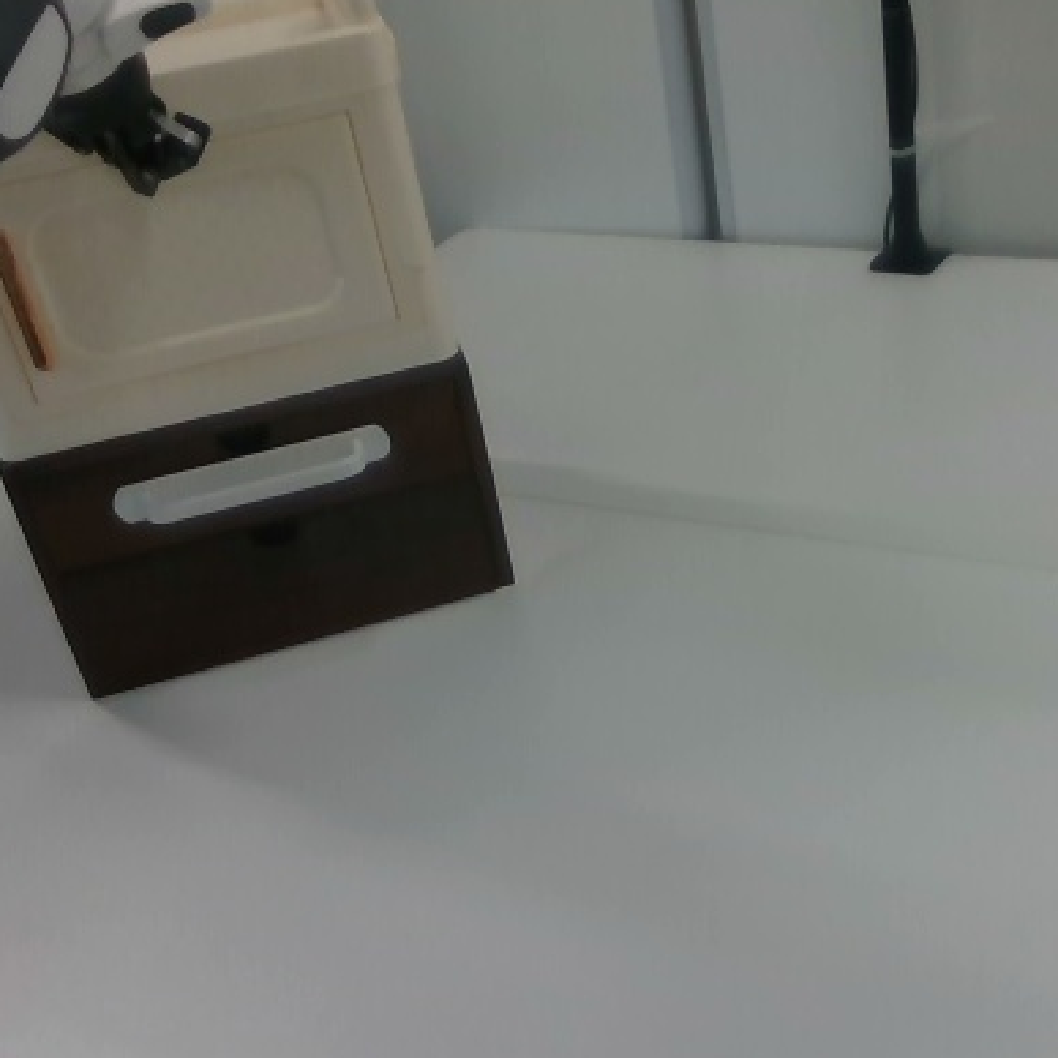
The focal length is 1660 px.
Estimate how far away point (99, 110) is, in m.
0.978
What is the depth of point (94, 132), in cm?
99.6
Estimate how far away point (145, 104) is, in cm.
100.9
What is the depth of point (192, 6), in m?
0.944
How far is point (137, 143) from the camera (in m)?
1.048
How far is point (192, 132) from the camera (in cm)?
104.3
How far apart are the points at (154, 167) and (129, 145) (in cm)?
3.0
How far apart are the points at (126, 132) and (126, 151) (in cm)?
1.7
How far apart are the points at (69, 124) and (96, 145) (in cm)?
7.1
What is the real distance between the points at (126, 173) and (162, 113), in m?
0.085
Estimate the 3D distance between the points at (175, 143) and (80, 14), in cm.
15.3
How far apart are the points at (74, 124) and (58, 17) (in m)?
0.149
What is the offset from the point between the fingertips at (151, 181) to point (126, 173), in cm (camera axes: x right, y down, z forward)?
-0.6, 0.3, -3.3
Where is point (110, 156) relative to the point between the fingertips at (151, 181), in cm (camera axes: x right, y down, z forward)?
-1.0, -0.2, -5.5
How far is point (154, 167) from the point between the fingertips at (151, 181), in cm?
6.2
